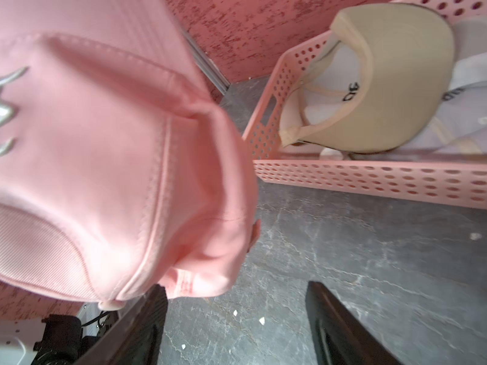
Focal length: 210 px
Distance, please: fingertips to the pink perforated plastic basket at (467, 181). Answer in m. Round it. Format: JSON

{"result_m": 0.21}

